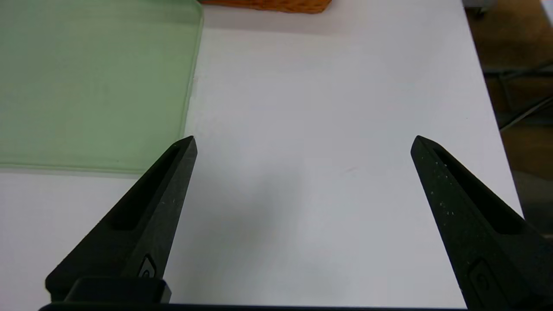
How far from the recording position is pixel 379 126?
0.350 metres

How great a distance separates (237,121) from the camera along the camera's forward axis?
0.337 m

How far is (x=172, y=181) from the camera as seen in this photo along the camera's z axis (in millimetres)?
98

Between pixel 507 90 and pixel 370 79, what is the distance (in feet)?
5.049

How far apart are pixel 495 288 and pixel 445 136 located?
322mm

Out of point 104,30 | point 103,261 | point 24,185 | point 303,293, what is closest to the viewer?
point 103,261

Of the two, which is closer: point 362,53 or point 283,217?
point 283,217

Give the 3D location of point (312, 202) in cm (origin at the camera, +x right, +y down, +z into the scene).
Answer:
(3.6, 4.7, 30.4)

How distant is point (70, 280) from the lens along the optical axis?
6.3 cm

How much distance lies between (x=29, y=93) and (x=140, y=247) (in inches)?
14.91

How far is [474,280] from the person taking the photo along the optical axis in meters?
0.082

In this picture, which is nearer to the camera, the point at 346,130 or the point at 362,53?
the point at 346,130

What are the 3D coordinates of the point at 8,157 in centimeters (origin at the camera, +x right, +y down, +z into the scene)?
(-28.9, -0.2, 29.9)

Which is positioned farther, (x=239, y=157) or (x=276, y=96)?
(x=276, y=96)

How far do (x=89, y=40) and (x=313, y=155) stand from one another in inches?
12.94

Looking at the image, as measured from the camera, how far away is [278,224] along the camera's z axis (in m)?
0.293

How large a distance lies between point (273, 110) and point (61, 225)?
25.5 centimetres

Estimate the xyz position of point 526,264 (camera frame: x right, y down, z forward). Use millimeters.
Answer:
(60, 26, 68)

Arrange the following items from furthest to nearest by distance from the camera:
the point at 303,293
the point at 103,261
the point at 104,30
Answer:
the point at 104,30
the point at 303,293
the point at 103,261

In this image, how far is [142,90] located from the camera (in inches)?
13.54

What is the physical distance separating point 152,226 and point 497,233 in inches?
3.80

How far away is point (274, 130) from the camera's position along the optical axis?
13.23 inches

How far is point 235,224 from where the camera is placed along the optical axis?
290 millimetres
